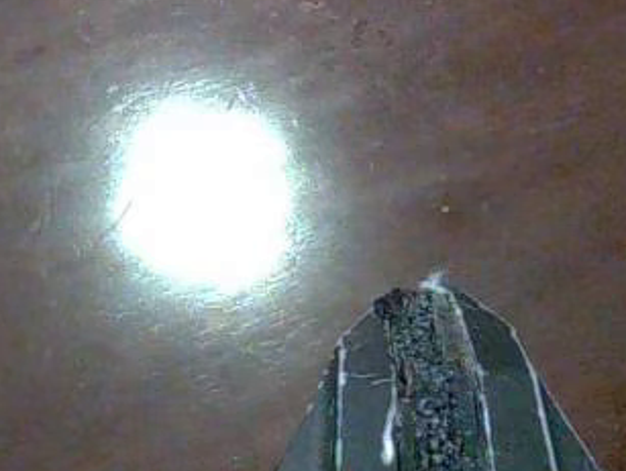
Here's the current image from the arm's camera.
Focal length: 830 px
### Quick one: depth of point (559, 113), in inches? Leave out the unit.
7.5

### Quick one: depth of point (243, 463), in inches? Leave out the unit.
6.6

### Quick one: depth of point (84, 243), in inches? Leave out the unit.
7.8

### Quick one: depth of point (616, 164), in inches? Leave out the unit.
7.2

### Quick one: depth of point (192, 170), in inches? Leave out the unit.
8.0

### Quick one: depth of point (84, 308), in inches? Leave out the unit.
7.5

